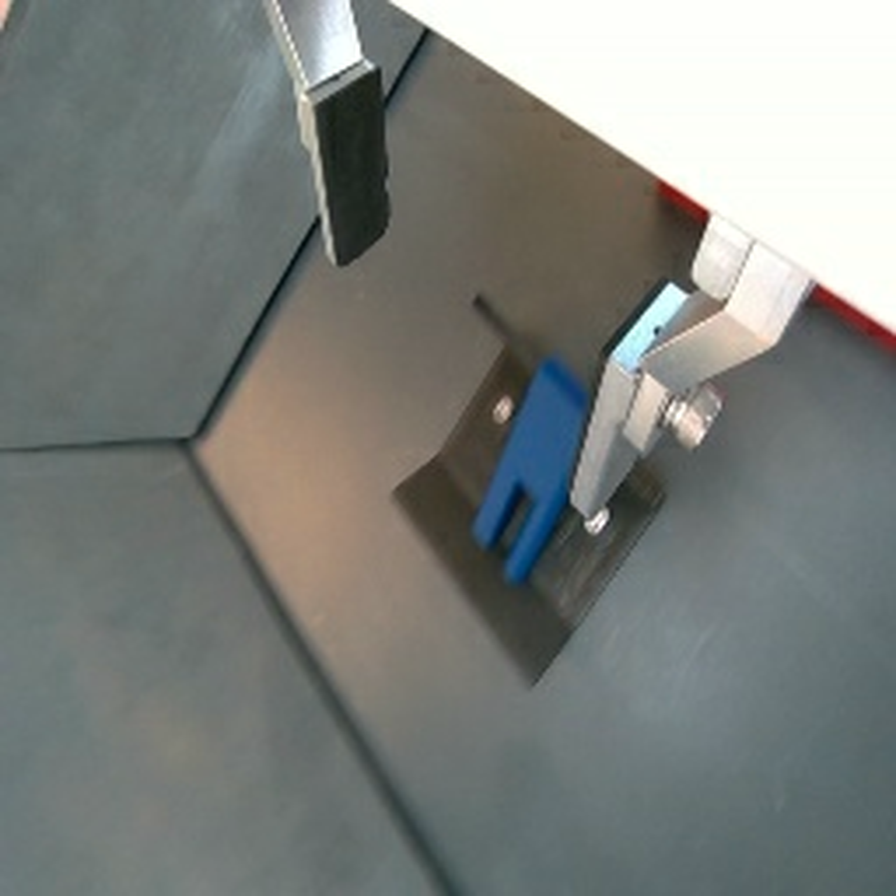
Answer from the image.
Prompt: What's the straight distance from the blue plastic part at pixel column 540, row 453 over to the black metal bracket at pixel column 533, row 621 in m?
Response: 0.080 m.

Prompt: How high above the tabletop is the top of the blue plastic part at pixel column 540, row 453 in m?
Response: 0.077 m.

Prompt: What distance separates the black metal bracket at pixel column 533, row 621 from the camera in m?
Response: 0.316 m.

